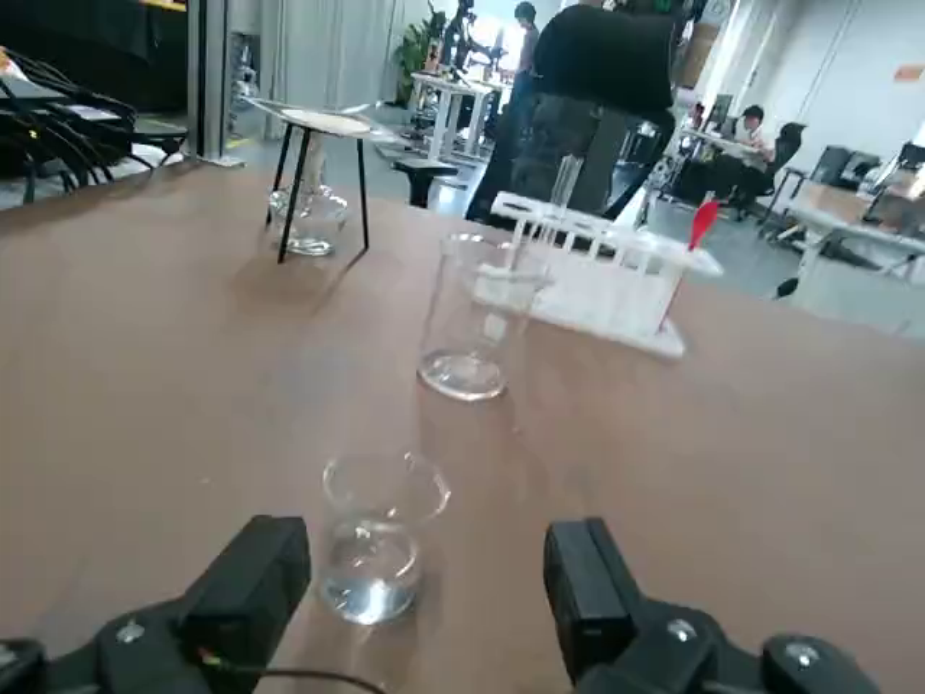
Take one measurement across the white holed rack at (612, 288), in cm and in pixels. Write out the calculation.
Real size ≈ 10.8 cm
Edges: (581, 330), (612, 223)
Size in the image = √((612 - 581)² + (330 - 223)²) = 111 px
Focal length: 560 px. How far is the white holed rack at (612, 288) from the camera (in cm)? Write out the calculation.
Distance from the camera = focal length · real size / size in the image = 560 · 10.8 / 111 = 54.5 cm
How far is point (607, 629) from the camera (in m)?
0.102
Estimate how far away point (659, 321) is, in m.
0.560
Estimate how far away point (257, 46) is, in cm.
429.6
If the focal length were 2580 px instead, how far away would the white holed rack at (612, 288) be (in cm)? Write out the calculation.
Distance from the camera = focal length · real size / size in the image = 2580 · 10.8 / 111 = 251.0 cm
